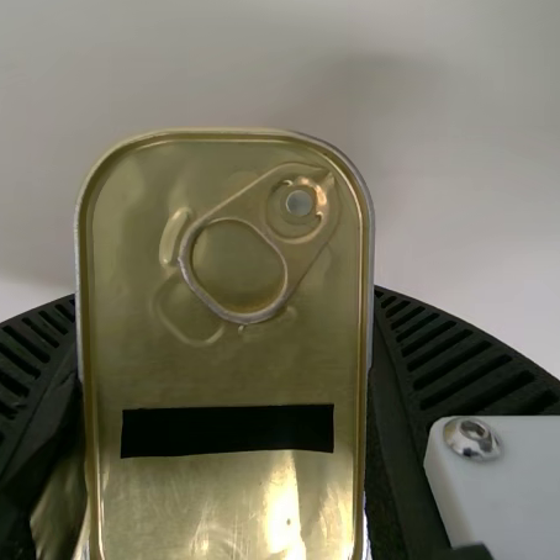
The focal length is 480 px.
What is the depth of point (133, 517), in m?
0.092
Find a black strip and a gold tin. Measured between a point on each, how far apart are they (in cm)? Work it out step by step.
Black strip: pixel (153, 431), depth: about 9.1 cm
Gold tin: pixel (225, 239), depth: about 9.0 cm
Difference across the image: about 3.9 cm
Depth difference = 9.1 - 9.0 = 0.1 cm
Straight-line distance = sqrt(difference across the image^2 + depth difference^2) = sqrt(3.9^2 + 0.1^2) = 3.9 cm
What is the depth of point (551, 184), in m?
0.152
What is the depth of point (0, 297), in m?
0.134
